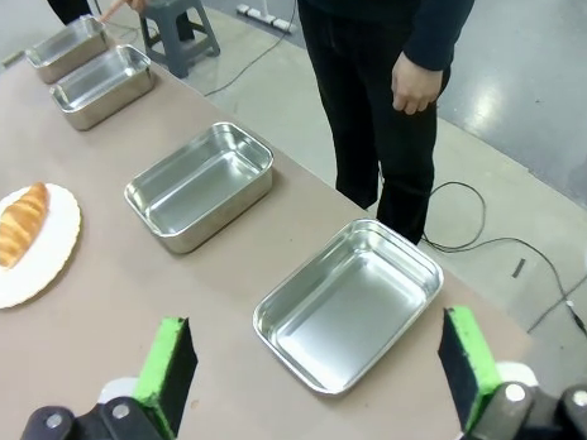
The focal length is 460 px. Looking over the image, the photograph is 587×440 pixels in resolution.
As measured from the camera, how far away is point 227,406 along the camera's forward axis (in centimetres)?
45.5

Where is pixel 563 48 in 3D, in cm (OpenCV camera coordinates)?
(151.7, -94.1, 212.4)

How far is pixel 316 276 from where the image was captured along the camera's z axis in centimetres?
50.7

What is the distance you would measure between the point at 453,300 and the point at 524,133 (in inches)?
63.35

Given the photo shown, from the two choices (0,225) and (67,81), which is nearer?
(0,225)

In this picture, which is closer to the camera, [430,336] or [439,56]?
[430,336]

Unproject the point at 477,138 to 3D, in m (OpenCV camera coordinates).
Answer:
(0.780, -0.339, 1.810)

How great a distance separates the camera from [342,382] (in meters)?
0.460

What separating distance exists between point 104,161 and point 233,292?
34.0cm

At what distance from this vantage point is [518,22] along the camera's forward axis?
7.566ft

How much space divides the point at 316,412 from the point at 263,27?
8.315 ft

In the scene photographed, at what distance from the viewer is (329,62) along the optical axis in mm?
994

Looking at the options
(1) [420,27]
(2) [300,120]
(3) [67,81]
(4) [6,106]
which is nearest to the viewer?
(1) [420,27]

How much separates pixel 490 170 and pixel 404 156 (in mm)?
807

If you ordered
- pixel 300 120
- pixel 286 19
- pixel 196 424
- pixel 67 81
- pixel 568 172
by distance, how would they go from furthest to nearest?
pixel 286 19, pixel 300 120, pixel 568 172, pixel 67 81, pixel 196 424

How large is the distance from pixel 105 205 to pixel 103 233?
51 millimetres

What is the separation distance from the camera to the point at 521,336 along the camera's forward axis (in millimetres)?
454

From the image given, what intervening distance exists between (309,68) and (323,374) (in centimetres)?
202.5

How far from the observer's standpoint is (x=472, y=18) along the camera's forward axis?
2368 mm

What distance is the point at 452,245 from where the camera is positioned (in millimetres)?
1526

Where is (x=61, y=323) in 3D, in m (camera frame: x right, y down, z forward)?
(-0.300, 0.137, 0.533)

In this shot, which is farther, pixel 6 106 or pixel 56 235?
pixel 6 106

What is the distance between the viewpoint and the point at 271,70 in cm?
230.5
